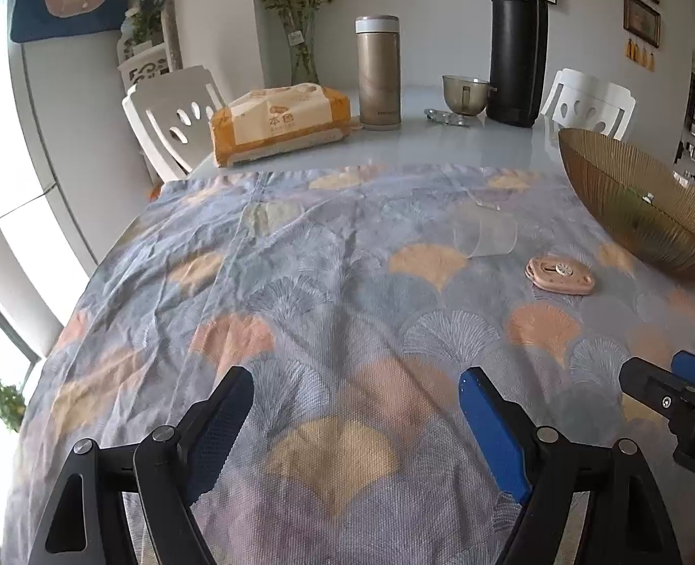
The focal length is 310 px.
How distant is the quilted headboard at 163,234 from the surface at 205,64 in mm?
There isn't a quilted headboard in this view.
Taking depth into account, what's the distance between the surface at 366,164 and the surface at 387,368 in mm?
257 mm.
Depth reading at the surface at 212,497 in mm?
104 mm.
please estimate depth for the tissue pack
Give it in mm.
368 mm.
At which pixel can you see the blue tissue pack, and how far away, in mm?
There isn't a blue tissue pack in this view.
